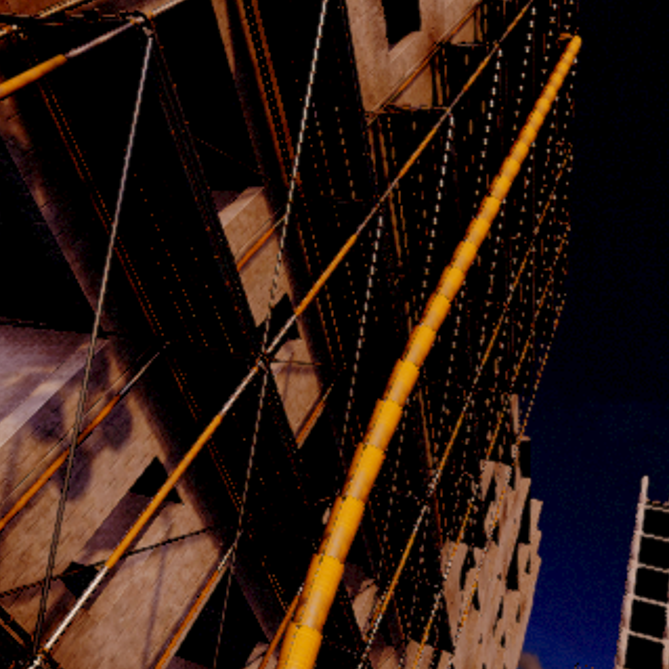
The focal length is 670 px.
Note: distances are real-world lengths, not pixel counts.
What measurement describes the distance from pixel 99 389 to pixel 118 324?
33.3 inches

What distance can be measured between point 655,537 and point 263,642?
71052 millimetres

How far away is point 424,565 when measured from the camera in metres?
18.1

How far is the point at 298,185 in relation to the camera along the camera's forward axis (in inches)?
482

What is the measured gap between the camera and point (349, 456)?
15.8 metres

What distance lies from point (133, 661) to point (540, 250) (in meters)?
24.0

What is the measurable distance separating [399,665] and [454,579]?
274 inches

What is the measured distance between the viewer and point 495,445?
2588 cm

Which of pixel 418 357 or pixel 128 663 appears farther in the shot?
pixel 418 357

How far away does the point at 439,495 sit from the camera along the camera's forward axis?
22.6 meters

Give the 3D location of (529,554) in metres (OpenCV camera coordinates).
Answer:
(15.20, 17.08, 50.06)

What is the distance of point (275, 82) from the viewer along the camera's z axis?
11212mm

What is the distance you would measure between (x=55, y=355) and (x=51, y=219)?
2.32 metres

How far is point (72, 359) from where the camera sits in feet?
27.6

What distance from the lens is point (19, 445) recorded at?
7630mm

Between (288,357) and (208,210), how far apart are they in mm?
5741

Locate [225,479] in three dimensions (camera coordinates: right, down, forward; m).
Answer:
(-1.70, 2.35, 10.87)

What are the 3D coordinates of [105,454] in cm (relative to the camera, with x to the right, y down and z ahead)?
(-287, 155, 879)

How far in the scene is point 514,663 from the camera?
161ft
